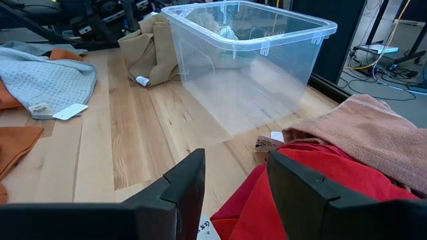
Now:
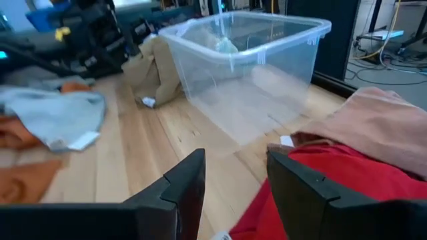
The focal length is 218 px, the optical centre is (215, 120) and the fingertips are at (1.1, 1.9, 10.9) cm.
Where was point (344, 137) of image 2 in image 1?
[335, 138]
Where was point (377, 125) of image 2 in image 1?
[367, 131]
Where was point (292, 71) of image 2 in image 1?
[291, 69]
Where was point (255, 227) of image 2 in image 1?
[238, 215]
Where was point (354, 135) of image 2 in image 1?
[344, 137]
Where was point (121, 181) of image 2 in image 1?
[105, 155]
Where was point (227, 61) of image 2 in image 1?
[230, 47]
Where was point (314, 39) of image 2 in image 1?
[318, 38]
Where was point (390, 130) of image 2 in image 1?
[379, 137]
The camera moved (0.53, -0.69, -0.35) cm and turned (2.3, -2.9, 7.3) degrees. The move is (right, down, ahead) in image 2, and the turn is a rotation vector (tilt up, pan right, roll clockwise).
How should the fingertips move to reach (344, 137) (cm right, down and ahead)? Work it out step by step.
Same point in image 1: (335, 138)
Lens distortion: small
Corrected for the turn = (335, 138) rotated by (-2.3, 2.9, -7.3) degrees = (352, 131)
Parallax in x = 352 − 344 = 8 px, too small to triangulate
Estimated depth ≈ 22.3 cm
Right of the camera ≈ 13.4 cm
Down from the camera ≈ 1.7 cm
Offset = (right, down, depth) − fingertips = (13.4, 1.7, 22.3) − (1.1, 1.9, 10.9) = (12.3, -0.2, 11.4) cm
Between the fingers? no
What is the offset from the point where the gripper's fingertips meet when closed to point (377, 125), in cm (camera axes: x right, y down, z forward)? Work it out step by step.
Same point in image 1: (367, 131)
Lens distortion: small
Corrected for the turn = (367, 131) rotated by (-2.3, 2.9, -7.3) degrees = (385, 119)
Parallax in x = 385 − 377 = 8 px, too small to triangulate
Estimated depth ≈ 23.3 cm
Right of the camera ≈ 17.6 cm
Down from the camera ≈ 0.5 cm
Offset = (right, down, depth) − fingertips = (17.6, 0.5, 23.3) − (1.1, 1.9, 10.9) = (16.5, -1.4, 12.4) cm
Between the fingers? no
